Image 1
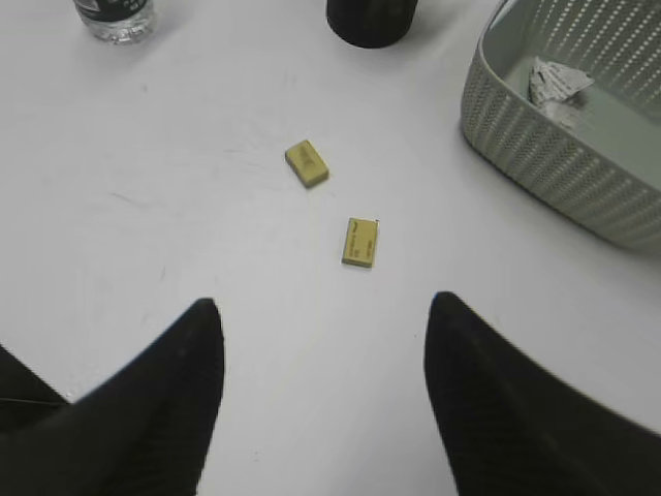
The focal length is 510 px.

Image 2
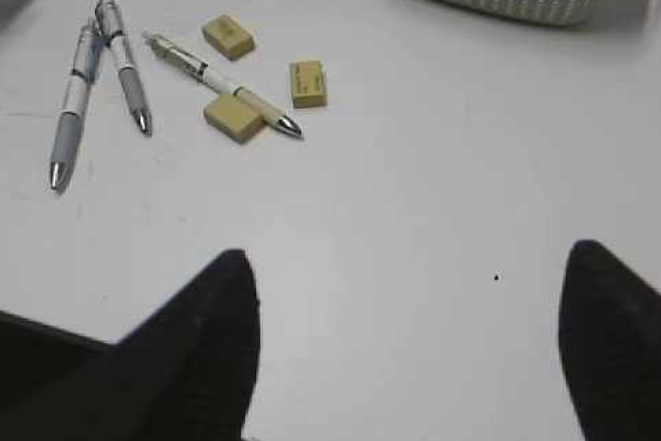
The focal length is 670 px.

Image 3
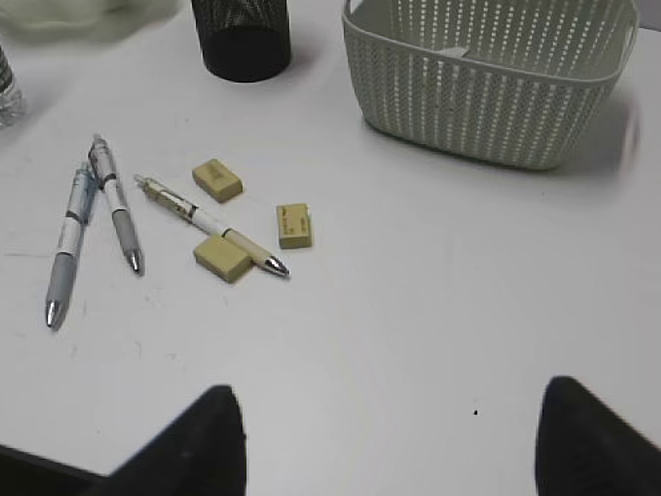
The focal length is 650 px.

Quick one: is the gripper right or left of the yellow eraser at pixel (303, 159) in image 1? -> right
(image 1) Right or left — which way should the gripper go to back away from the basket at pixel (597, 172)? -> left
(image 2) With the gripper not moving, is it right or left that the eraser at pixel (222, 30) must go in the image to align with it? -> right
